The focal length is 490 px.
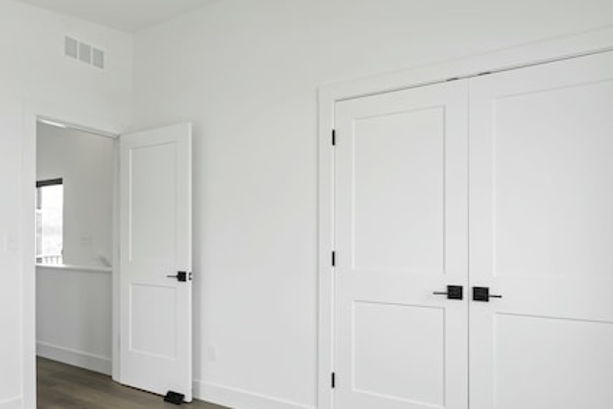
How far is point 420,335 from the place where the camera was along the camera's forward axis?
2802 millimetres

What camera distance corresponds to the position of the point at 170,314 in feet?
11.9

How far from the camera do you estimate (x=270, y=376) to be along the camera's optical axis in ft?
10.7

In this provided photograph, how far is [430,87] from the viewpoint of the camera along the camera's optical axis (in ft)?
9.39

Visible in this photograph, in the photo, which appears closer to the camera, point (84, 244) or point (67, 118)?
point (67, 118)

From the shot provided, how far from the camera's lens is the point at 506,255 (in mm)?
2622

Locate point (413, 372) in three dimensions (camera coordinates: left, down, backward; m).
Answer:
(-0.61, 0.97, -2.81)

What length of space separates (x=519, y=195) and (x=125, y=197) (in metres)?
2.88

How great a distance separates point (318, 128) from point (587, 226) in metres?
1.56

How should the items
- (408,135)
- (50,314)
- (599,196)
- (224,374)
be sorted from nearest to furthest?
(599,196)
(408,135)
(224,374)
(50,314)

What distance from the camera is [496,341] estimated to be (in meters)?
2.61

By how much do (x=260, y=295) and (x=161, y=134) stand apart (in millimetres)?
1476

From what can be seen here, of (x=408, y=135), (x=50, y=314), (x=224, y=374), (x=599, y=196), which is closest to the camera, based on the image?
(x=599, y=196)

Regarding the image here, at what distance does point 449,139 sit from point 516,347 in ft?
3.75

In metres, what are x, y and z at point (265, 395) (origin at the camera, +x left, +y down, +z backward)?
(0.29, 1.33, -3.27)

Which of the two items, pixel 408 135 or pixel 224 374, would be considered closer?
pixel 408 135

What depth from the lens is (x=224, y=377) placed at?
3464 mm

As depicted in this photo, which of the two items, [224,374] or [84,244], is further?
[84,244]

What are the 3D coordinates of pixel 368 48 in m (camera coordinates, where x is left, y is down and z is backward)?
(-0.36, -0.94, -3.07)

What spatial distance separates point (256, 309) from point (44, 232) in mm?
3254

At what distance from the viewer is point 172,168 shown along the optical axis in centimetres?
366

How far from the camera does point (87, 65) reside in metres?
3.77

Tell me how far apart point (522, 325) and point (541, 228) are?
0.50 m
